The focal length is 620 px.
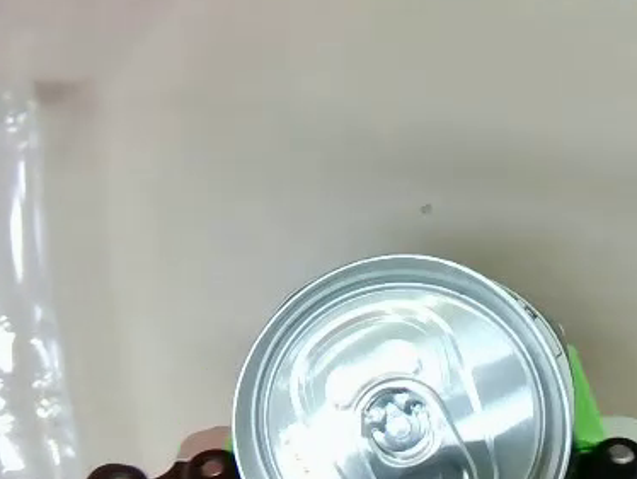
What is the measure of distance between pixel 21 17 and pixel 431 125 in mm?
199

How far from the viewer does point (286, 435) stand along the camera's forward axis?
4.04 inches

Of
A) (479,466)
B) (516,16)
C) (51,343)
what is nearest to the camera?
(479,466)

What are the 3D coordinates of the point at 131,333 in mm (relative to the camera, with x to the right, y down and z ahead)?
(-76, 38, 243)

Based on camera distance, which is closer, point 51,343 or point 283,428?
point 283,428

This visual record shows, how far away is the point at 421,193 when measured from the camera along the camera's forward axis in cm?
22.4

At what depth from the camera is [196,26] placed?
0.799 ft

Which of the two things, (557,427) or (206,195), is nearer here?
(557,427)

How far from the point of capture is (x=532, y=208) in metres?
0.217

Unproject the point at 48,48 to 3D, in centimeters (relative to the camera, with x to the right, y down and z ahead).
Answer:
(-12.5, -8.5, 25.7)

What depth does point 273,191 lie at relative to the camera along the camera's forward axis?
0.234 m

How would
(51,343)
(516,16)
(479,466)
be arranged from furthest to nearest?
(51,343)
(516,16)
(479,466)

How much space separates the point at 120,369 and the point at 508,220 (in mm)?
164

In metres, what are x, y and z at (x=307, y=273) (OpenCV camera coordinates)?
(-0.004, 0.013, 0.230)

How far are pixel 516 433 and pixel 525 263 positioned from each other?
5.05 inches

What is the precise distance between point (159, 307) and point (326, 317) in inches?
5.86

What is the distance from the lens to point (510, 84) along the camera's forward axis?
220 mm

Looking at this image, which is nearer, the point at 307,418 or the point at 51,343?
the point at 307,418

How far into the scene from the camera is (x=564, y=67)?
217mm

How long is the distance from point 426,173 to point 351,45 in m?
0.058

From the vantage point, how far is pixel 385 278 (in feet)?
0.355

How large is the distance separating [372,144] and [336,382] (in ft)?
0.457

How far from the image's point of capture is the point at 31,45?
0.259 meters
